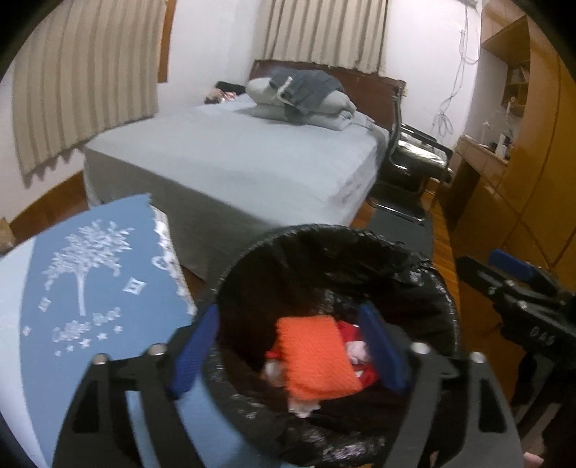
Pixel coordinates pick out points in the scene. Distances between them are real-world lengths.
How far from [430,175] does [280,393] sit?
159.6 cm

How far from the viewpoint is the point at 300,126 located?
1273 millimetres

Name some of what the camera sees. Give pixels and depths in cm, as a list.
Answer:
- small pink cloth ball (358, 351): 28.7 cm
- black liner (396, 252): 33.4 cm
- grey bed (234, 158): 70.1 cm

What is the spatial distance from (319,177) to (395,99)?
1.051 meters

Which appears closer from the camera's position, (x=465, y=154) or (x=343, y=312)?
(x=343, y=312)

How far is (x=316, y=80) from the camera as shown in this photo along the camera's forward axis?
1111 mm

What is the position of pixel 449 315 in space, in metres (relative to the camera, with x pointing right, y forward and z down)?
(0.223, 0.233, 0.096)

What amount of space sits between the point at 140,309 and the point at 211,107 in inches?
81.16

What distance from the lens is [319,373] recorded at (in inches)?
9.90

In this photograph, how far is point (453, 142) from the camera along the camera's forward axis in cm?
164.1

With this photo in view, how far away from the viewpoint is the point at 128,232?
319 mm

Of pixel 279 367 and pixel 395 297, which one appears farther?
pixel 395 297

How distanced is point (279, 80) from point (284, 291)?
56.96 inches

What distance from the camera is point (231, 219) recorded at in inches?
22.41

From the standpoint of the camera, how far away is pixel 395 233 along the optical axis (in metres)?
1.304

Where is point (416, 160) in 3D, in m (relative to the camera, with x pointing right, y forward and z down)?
(0.884, 1.242, -0.585)

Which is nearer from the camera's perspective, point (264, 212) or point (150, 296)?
point (150, 296)

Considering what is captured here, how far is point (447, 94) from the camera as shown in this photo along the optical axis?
1.385 metres
